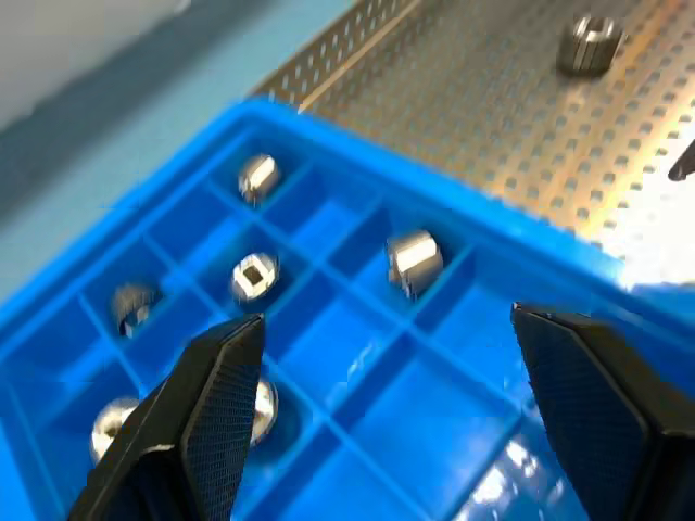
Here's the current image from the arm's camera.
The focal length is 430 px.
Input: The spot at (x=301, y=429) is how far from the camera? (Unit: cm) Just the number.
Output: 20.3
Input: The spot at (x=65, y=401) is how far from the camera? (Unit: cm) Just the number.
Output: 21.4
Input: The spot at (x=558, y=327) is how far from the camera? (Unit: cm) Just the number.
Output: 8.4
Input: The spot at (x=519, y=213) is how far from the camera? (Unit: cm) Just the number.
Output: 17.7
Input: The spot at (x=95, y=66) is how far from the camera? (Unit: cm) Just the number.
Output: 47.9
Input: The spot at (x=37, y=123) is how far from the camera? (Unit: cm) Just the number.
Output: 44.3
